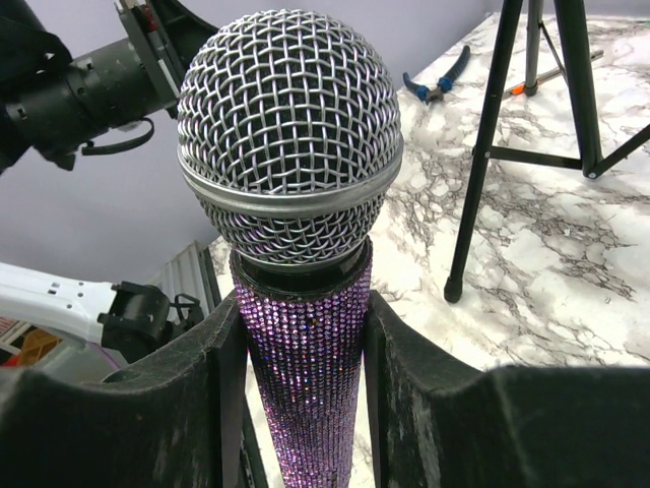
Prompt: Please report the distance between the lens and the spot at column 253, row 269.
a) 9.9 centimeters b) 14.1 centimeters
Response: a

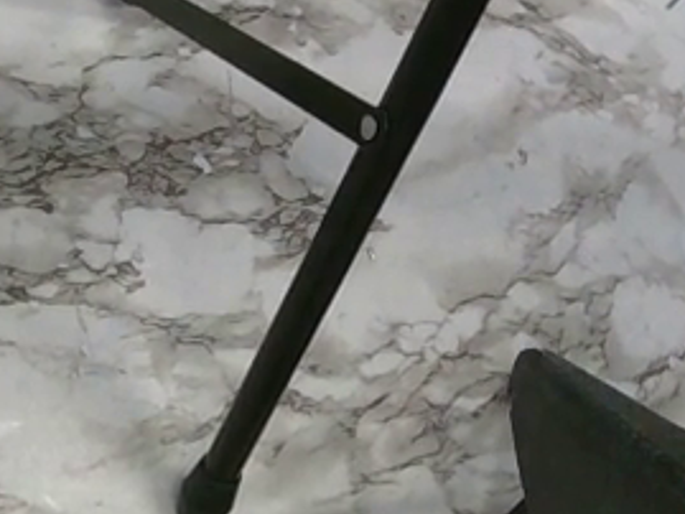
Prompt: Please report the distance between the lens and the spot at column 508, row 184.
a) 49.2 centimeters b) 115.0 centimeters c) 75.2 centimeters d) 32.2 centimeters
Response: a

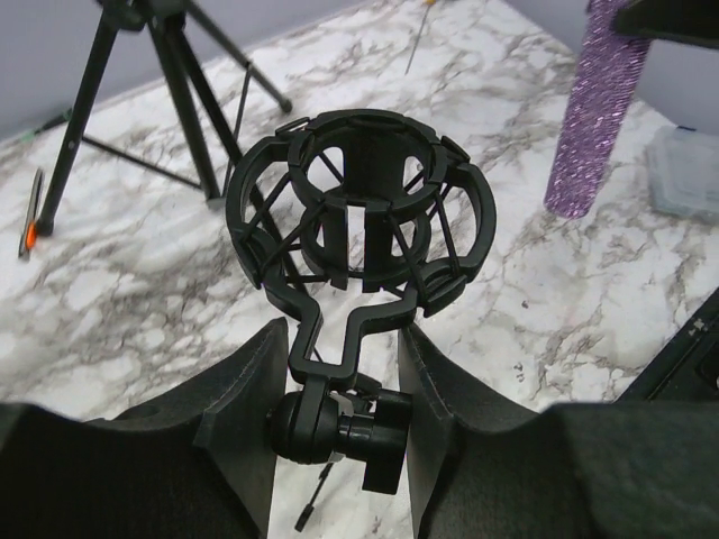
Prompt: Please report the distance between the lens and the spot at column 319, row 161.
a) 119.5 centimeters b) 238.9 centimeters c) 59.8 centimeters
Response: c

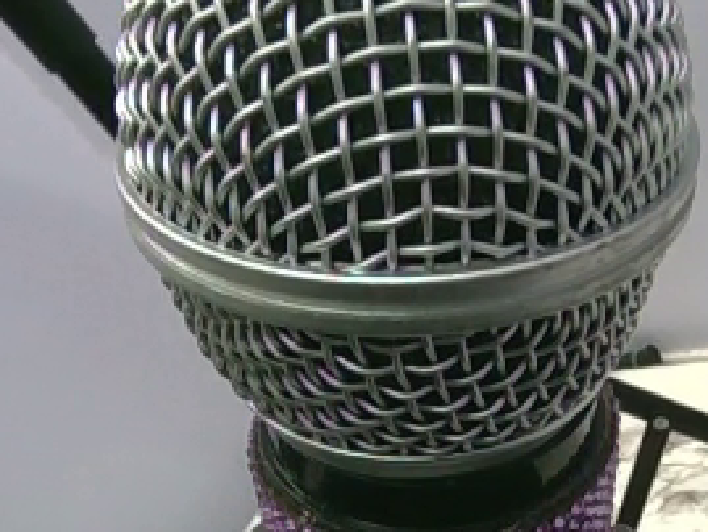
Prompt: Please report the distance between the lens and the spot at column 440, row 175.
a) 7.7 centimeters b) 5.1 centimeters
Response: a

